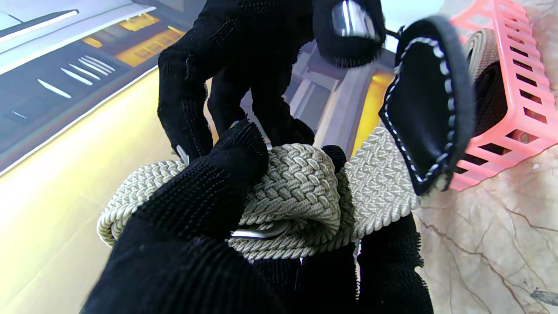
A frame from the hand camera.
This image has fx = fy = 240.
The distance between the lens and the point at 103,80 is 21.7 in.
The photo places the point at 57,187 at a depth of 15.9 in.
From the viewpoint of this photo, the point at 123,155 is 18.4 in away.
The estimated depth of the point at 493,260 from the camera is 8.4 in.
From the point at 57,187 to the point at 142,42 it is 18.1 in.
